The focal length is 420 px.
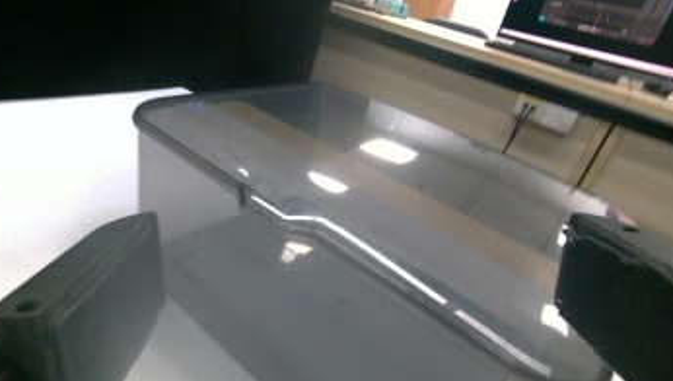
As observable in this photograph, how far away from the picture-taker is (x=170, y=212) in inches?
8.55

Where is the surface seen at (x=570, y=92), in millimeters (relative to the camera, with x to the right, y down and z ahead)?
(511, -215, 944)

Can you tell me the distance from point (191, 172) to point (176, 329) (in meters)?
0.089

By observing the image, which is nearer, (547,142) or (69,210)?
(69,210)

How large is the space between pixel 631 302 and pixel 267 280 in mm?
137

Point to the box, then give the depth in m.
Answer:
(327, 288), 0.159 m

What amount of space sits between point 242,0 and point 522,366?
1.471 m

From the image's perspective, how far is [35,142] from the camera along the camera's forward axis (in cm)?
35.7

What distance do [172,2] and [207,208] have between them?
1.318 m

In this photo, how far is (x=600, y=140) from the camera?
4.108 ft

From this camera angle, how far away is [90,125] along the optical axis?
0.410m

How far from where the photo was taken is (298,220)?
0.160m

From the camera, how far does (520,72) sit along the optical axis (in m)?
0.994

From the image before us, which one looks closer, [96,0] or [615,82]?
[96,0]

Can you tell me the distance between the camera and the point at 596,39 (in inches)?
58.29

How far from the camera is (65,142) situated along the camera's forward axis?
369 mm

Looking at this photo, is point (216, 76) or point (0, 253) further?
point (216, 76)

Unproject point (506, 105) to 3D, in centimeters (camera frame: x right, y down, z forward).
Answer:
(53.0, -26.4, 134.6)
